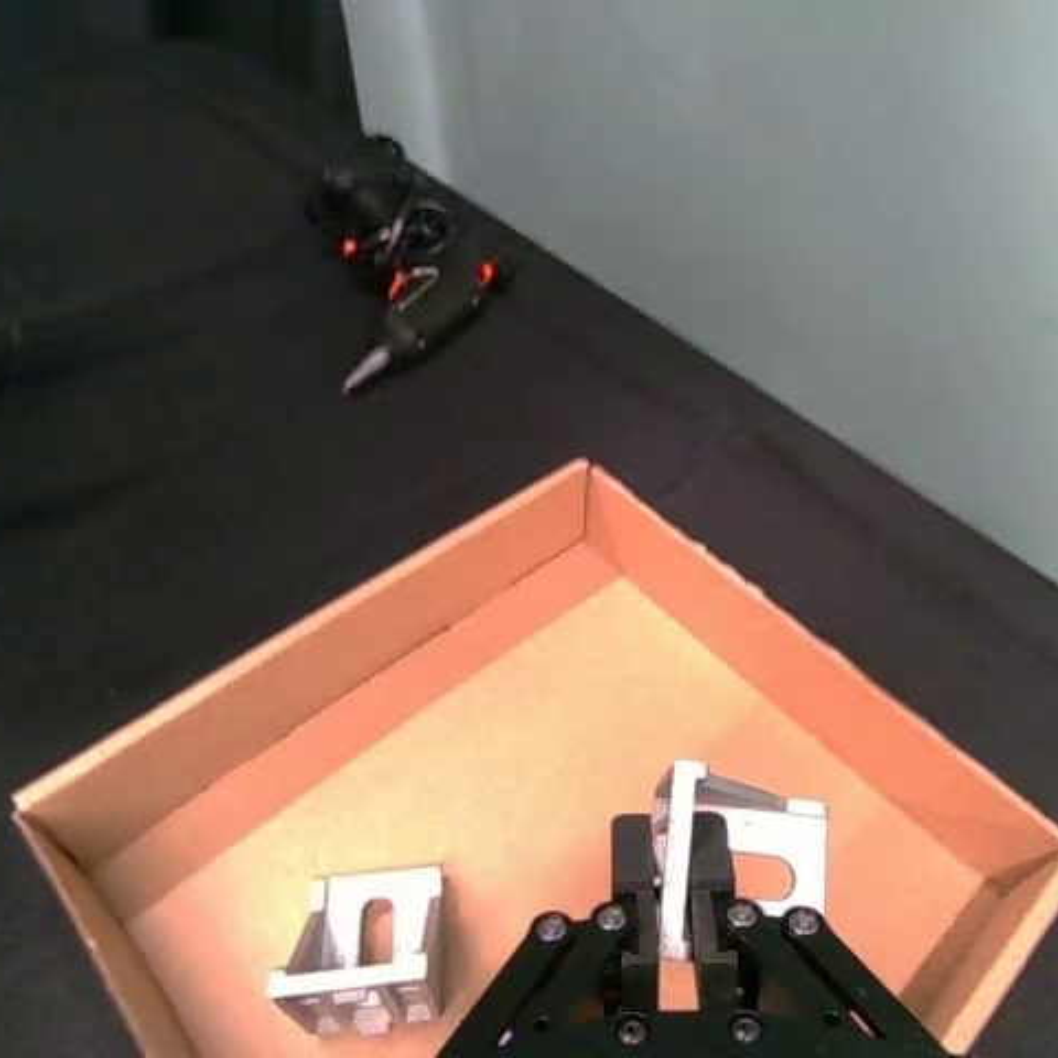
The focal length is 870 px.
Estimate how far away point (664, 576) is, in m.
0.311
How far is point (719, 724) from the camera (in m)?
0.292
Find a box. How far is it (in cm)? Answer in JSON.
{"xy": [494, 699], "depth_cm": 29.0}
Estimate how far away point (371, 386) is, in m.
0.395
